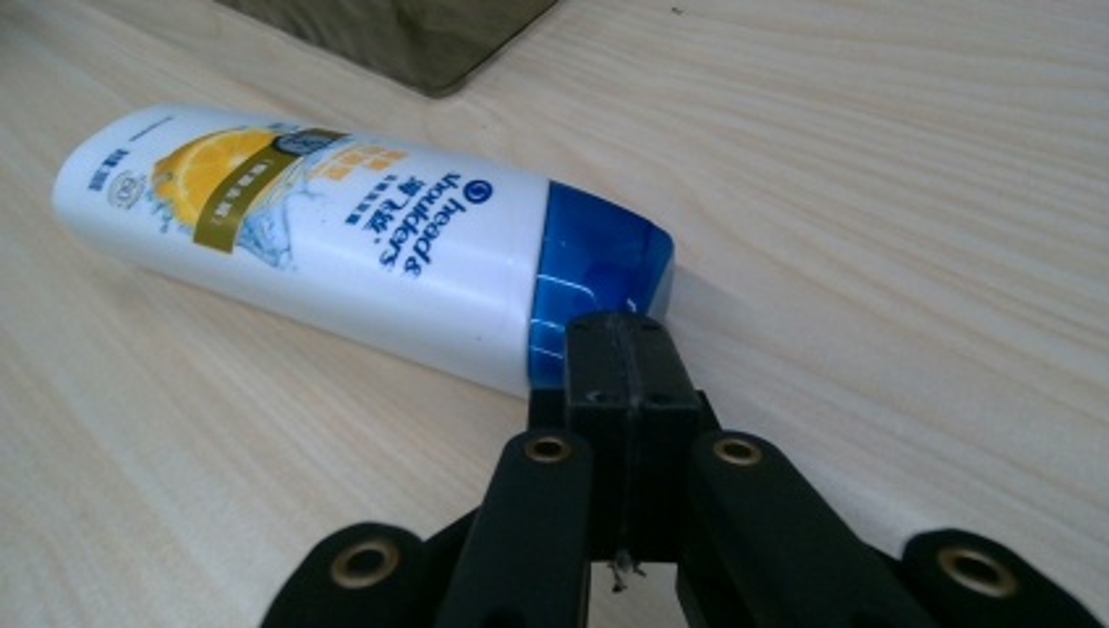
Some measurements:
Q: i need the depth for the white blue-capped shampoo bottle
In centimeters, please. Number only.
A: 12.7
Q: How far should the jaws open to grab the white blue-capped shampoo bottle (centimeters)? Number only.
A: 5.2
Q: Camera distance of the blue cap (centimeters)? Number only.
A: 11.0
